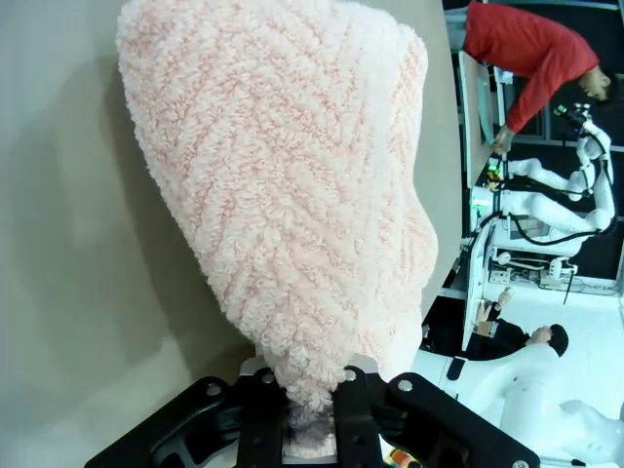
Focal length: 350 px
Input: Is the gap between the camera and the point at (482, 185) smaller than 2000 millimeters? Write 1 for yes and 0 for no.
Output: 1
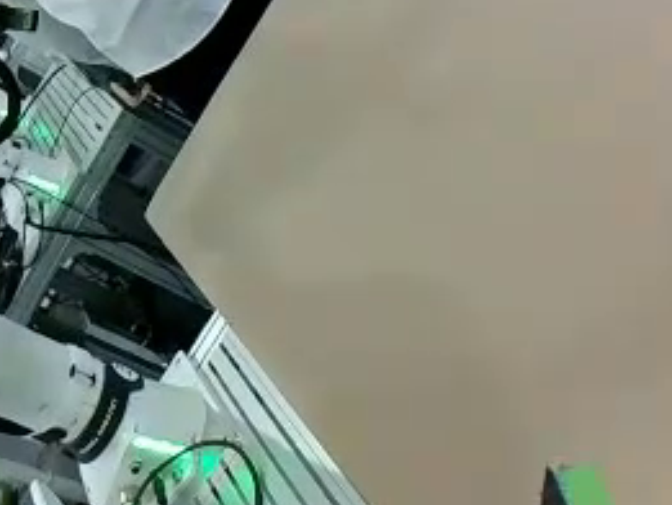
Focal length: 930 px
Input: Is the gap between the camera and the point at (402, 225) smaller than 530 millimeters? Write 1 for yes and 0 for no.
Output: 0
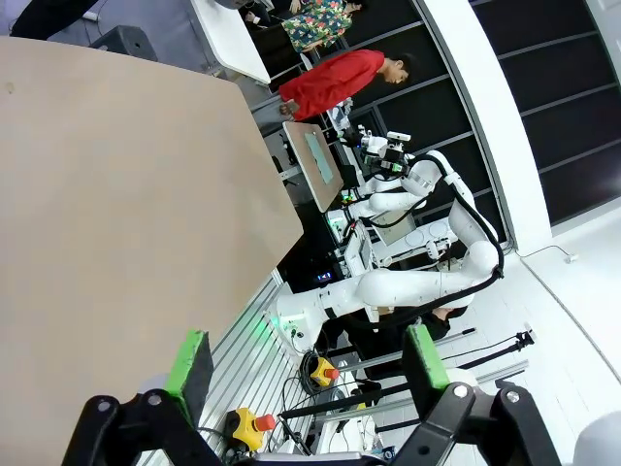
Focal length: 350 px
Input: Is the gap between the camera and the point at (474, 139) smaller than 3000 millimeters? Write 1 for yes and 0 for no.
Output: 0
